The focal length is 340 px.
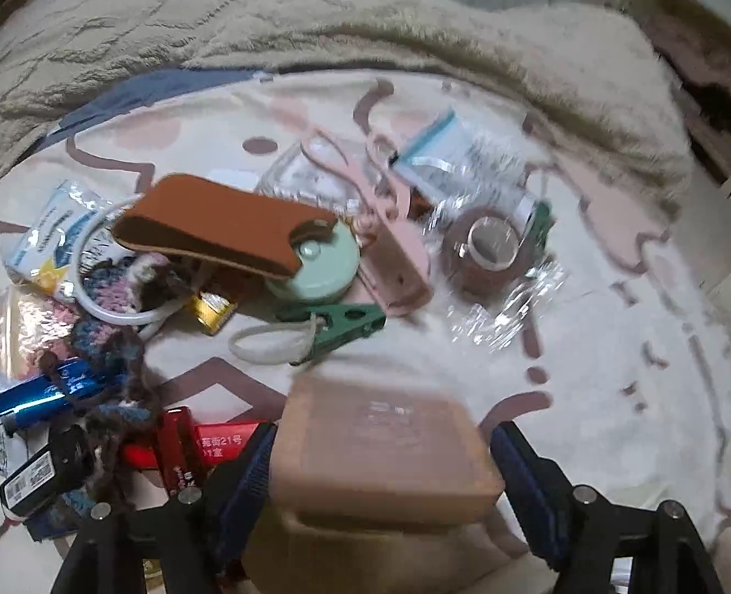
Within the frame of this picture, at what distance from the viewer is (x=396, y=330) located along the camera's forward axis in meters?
0.169

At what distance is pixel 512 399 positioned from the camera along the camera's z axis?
0.159 meters

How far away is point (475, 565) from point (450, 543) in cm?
1.9

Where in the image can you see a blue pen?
(41, 396)

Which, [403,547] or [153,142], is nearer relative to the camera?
[403,547]

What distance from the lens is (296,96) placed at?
237mm

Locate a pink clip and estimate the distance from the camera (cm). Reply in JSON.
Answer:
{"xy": [393, 248], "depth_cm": 16.0}

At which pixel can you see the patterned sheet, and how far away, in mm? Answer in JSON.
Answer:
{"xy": [634, 358], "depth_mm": 190}

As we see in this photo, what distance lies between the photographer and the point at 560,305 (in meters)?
0.197

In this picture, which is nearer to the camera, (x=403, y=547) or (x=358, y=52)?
(x=403, y=547)

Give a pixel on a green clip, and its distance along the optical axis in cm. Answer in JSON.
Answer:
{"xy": [343, 319], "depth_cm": 15.7}

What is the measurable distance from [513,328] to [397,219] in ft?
0.298

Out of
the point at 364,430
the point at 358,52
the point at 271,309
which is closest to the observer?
the point at 364,430

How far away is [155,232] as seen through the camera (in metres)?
0.128

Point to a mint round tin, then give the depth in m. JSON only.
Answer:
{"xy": [321, 270], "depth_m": 0.159}

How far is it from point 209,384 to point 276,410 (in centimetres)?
3.5

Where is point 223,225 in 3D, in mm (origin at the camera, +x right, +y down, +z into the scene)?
(-62, -32, 136)

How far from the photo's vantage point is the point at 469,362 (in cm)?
16.6

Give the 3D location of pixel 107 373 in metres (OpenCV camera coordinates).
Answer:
(-0.113, 0.029, 0.113)

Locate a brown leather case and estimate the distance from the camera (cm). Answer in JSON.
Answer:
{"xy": [212, 226], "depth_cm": 13.4}

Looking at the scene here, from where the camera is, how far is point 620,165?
0.992 feet

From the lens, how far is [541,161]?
0.280 meters

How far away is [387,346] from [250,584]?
0.131m
